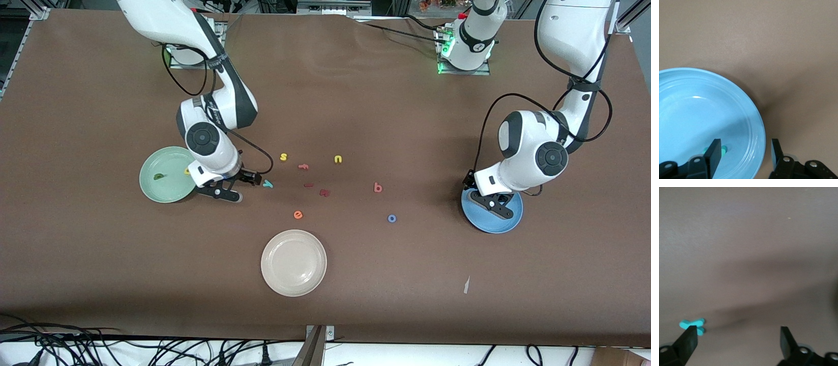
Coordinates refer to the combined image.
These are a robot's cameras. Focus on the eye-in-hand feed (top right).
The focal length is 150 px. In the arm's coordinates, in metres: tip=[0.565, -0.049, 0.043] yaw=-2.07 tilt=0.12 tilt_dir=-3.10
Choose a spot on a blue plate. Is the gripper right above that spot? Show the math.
Blue plate: at (679, 112)
Where the gripper would land: (745, 129)
Offset right in the image ~ -0.090 m
Offset up in the image ~ 0.028 m
Image right, in the arm's axes = (cos(yaw), sin(yaw)) = (cos(-2.07), sin(-2.07)) = (-0.479, -0.878)
Image up, in the arm's axes = (-sin(yaw), cos(yaw)) = (0.878, -0.479)
Move = offset right * image right + offset up * image up = -0.090 * (-0.479, -0.878) + 0.028 * (0.878, -0.479) = (0.068, 0.066) m
Goal = tip + move = (0.565, -0.049) + (0.068, 0.066) = (0.633, 0.017) m
Length of the move = sqrt(0.068**2 + 0.066**2) = 0.095 m
Lined up (within 0.02 m)? 0.095 >= 0.02, so no
